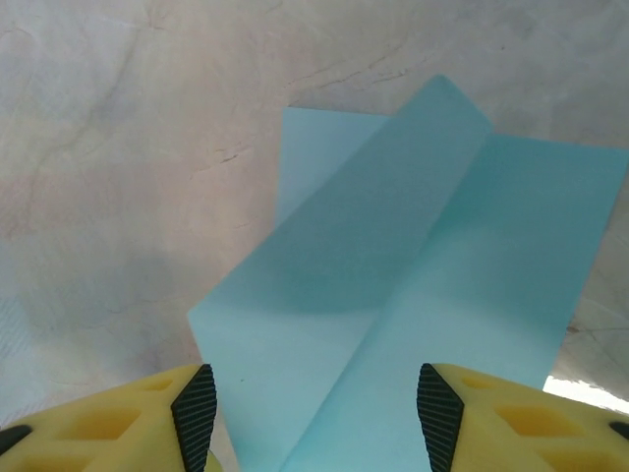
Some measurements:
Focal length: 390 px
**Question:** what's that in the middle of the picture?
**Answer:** it looks like a folded sheet of light blue paper.

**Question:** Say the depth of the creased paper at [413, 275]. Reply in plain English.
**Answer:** The camera is separated from the creased paper at [413, 275] by 11.7 cm.

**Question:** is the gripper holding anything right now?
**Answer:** no, there's nothing held between its fingers.

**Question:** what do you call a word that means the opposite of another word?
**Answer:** an antonym

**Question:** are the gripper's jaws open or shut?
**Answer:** the gripper is open, with a wide gap between its fingers.

